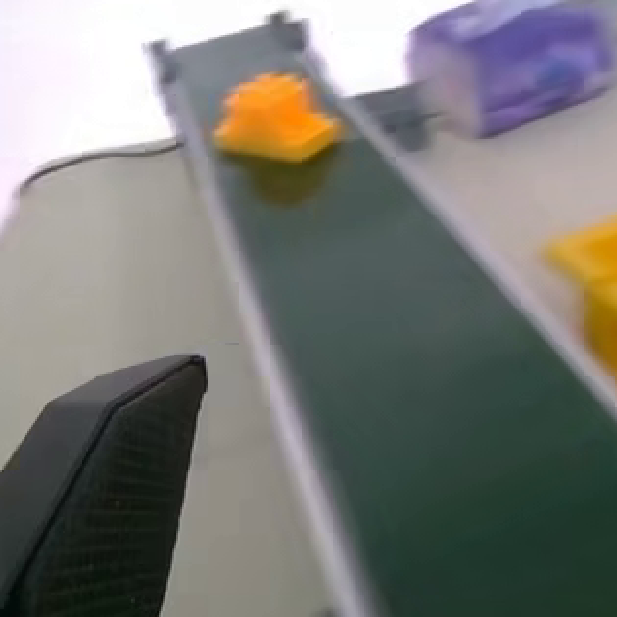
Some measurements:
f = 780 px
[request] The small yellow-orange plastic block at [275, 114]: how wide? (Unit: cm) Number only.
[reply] 6.4
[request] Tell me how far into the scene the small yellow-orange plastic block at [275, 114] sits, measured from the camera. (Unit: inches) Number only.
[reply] 15.5
